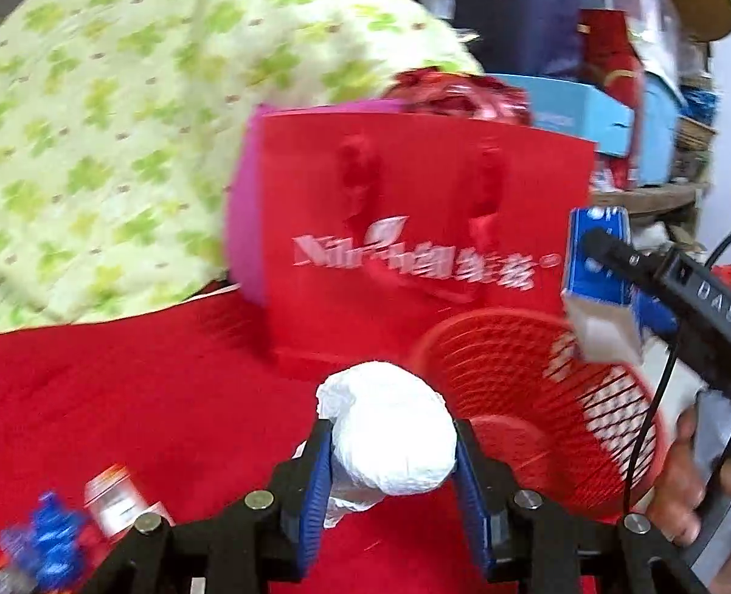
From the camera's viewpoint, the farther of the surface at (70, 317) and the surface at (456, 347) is the surface at (70, 317).
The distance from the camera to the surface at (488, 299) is 39cm.
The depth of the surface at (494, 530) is 6cm.
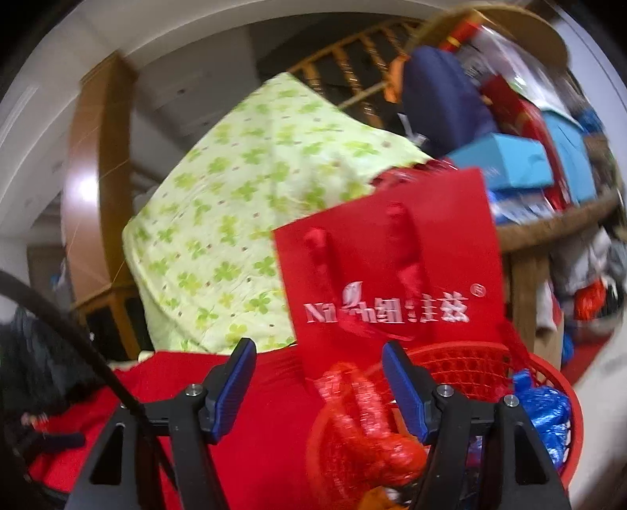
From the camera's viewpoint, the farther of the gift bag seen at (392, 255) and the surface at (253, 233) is the surface at (253, 233).
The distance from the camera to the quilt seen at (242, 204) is 109cm.
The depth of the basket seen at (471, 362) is 21cm.
